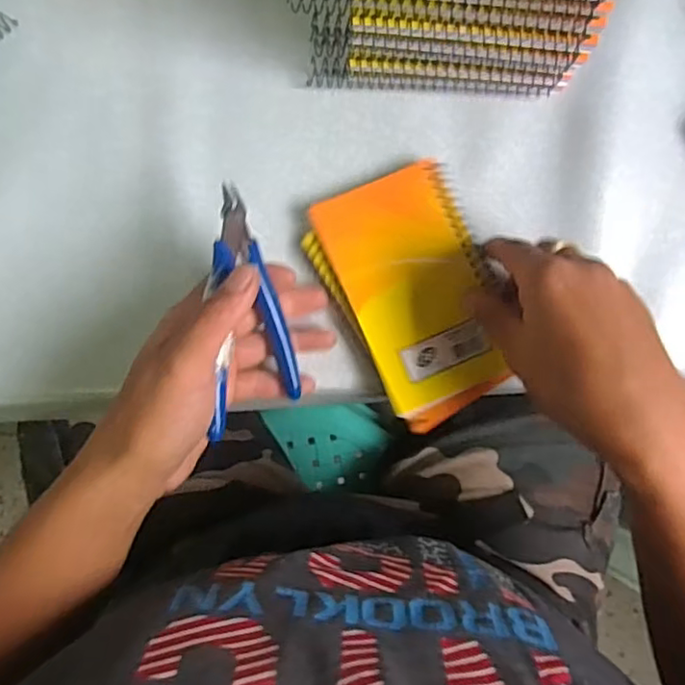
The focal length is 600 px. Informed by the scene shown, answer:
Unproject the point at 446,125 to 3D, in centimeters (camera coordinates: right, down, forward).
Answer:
(6.4, -13.6, 36.3)

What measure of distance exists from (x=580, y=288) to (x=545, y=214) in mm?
103

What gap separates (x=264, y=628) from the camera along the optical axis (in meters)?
0.255

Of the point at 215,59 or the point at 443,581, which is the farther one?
the point at 215,59

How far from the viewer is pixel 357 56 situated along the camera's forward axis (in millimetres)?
338

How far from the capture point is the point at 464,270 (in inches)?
13.69

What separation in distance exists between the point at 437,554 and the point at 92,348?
229 mm

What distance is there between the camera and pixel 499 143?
36.4 centimetres

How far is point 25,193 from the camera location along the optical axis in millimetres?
358

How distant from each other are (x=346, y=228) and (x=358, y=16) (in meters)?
0.113

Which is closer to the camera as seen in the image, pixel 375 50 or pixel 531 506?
pixel 375 50

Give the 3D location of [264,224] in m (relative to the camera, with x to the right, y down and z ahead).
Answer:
(-0.048, -0.074, 0.361)

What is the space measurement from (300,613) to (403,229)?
0.205 m

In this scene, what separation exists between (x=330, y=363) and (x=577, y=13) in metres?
0.225

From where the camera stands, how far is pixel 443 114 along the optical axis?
36.3cm

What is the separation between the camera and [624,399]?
254mm

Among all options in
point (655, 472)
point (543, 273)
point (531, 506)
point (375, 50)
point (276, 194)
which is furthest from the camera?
point (531, 506)

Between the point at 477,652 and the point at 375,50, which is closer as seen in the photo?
the point at 477,652

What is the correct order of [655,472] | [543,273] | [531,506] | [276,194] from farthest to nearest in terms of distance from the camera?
[531,506]
[276,194]
[543,273]
[655,472]

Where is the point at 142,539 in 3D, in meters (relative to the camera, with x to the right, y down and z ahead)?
(-0.152, 0.146, 0.467)

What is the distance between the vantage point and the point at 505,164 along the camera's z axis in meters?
0.364

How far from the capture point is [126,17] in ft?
1.201

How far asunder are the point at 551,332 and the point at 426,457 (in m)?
0.281
